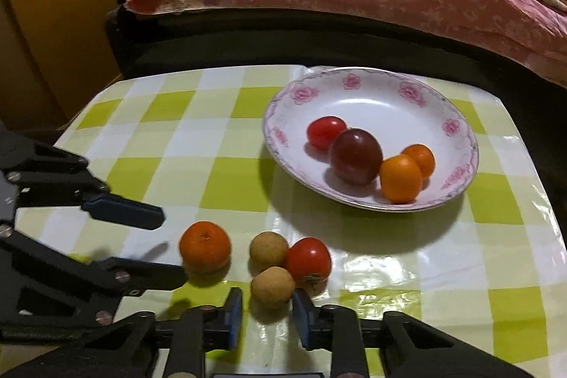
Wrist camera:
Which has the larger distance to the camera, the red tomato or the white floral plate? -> Looking at the red tomato and the white floral plate, the one further back is the white floral plate.
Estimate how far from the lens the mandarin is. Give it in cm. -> The z-distance from the camera to the mandarin is 18 centimetres.
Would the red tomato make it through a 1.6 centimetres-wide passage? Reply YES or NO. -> NO.
